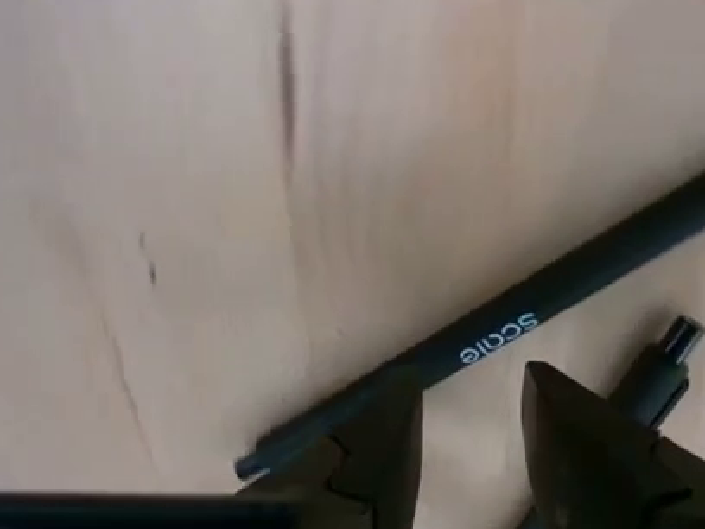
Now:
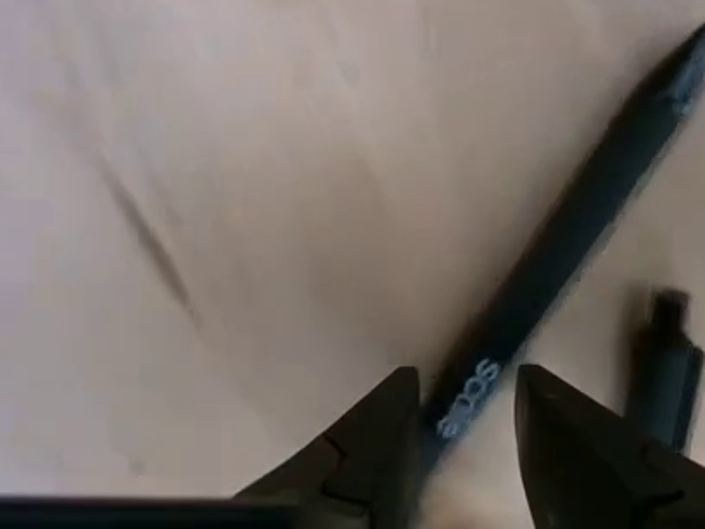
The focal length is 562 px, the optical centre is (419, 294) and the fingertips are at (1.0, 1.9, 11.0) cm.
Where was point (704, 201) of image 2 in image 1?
out of view
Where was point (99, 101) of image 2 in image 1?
out of view
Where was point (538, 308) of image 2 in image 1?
[579, 292]
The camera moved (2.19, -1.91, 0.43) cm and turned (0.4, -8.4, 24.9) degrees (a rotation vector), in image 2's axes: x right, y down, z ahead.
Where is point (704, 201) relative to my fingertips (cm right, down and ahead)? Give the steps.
Match in image 1: out of view, so can't triangulate
Depth by eye: about 9.4 cm
Right of the camera = (x - centre x) * depth / focal length = (704 - 419) * 9.4 / 562 = 4.8 cm
Down from the camera = (y - centre y) * depth / focal length = (201 - 294) * 9.4 / 562 = -1.6 cm
Offset = (right, down, depth) - fingertips = (4.8, -1.6, 9.4) - (1.0, 1.9, 11.0) = (3.8, -3.5, -1.6) cm
If I closed now, would that point be between the fingertips? no
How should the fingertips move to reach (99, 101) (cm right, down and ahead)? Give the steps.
Match in image 1: out of view, so can't triangulate
Depth by eye: about 9.3 cm
Right of the camera = (x - centre x) * depth / focal length = (99 - 419) * 9.3 / 562 = -5.3 cm
Down from the camera = (y - centre y) * depth / focal length = (101 - 294) * 9.3 / 562 = -3.2 cm
Offset = (right, down, depth) - fingertips = (-5.3, -3.2, 9.3) - (1.0, 1.9, 11.0) = (-6.3, -5.1, -1.7) cm
If I closed now, would that point be between the fingertips? no
